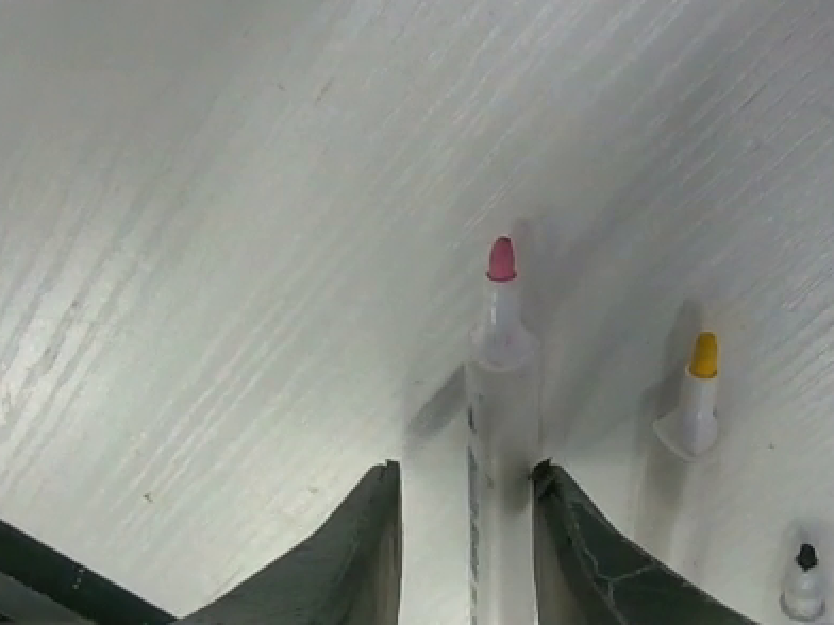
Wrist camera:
1. Is the pink cap located at column 501, row 260 inside 20 mm of the manipulator's finger tips? Yes or no?
no
